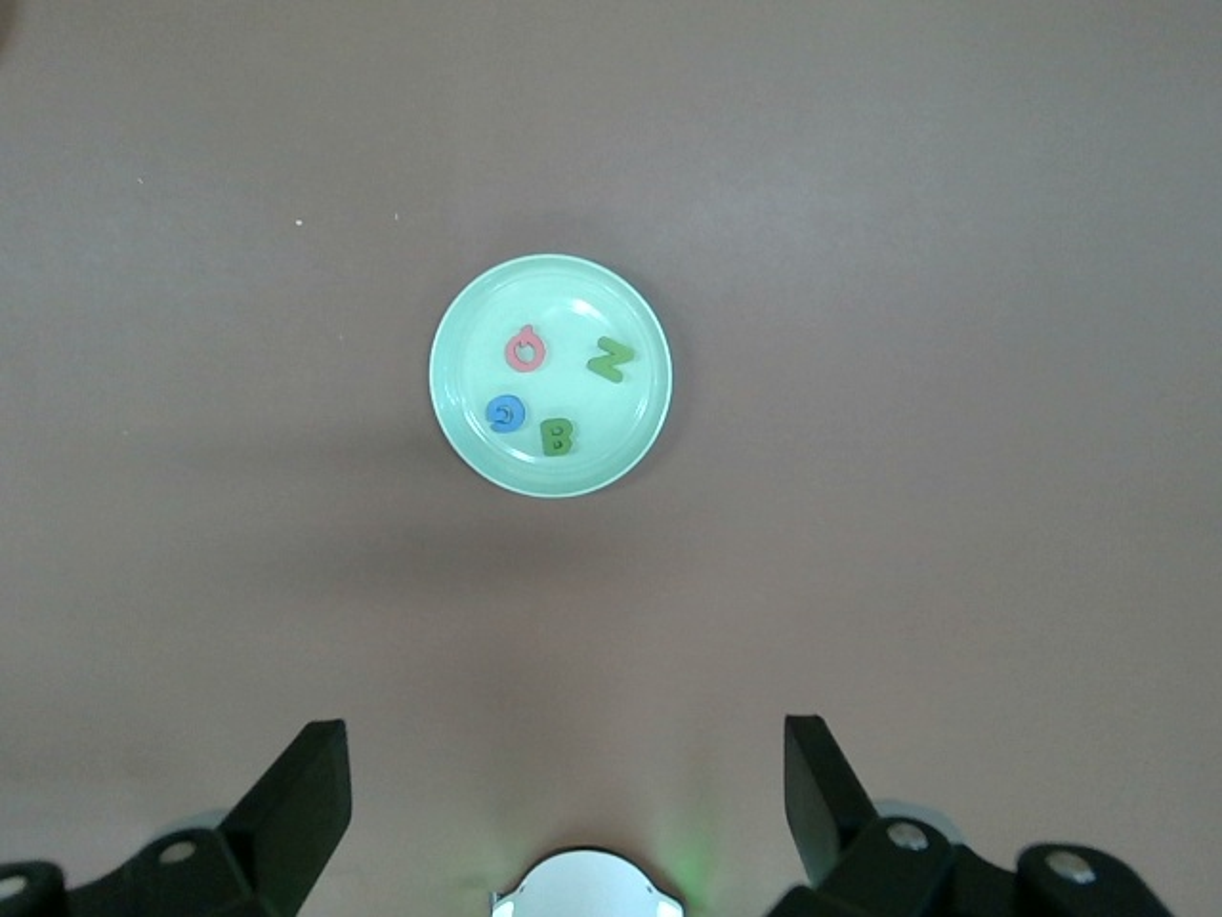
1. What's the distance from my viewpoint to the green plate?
61.3 cm
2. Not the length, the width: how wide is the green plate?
20.2 cm
